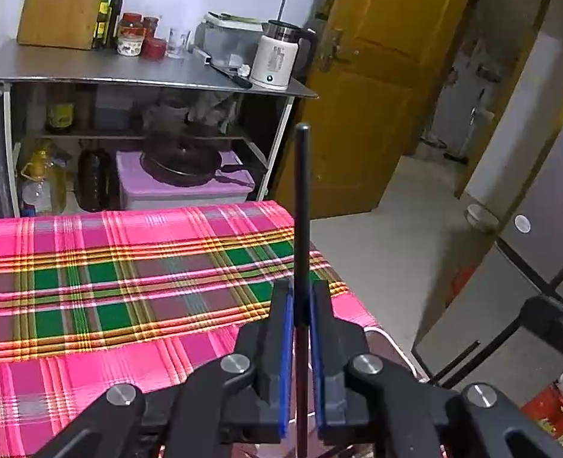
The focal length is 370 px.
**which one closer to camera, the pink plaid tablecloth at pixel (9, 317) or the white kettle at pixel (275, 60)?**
the pink plaid tablecloth

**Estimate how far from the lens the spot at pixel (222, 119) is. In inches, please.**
62.3 inches

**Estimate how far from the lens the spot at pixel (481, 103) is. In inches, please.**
138.7 inches

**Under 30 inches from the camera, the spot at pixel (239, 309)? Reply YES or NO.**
YES

